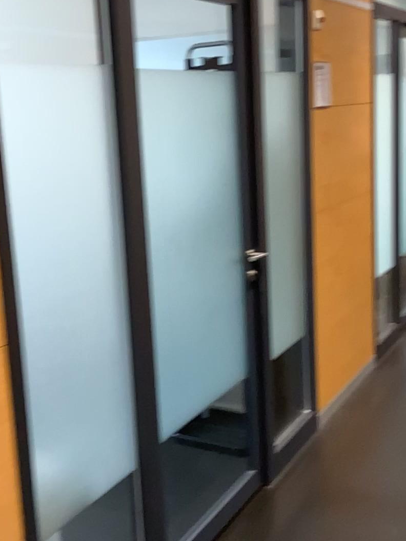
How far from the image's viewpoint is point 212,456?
3.71 metres

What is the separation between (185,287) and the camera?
2970mm

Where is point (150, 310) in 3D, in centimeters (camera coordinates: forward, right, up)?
(271, -17, -13)

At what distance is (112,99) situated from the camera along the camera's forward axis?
249cm

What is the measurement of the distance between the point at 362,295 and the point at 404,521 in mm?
1861

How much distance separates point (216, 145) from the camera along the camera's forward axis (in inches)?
124

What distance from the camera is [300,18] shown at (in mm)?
3835

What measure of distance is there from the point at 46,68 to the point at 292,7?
6.52 feet

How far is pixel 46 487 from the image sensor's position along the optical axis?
217 centimetres

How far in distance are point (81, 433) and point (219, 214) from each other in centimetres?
118

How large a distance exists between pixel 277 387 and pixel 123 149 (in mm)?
1708

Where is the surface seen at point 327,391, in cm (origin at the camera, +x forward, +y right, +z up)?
(447, 68, -66)

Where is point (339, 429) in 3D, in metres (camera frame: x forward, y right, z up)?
(4.07, 0.67, -0.79)

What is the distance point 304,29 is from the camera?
385 cm

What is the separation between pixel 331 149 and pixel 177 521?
2.13m

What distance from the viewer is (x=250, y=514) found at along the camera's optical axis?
329cm

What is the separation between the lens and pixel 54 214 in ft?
7.20
